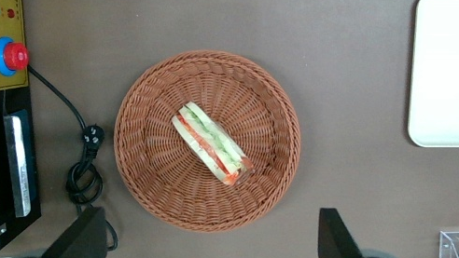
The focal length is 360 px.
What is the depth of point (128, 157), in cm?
58.2
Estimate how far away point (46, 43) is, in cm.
60.2
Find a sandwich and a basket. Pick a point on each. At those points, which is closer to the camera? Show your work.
Sandwich: at (212, 144), depth ≈ 53.0 cm
Basket: at (151, 167), depth ≈ 61.6 cm
Depths: 53.0 < 61.6
Answer: sandwich
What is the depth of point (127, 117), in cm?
56.9
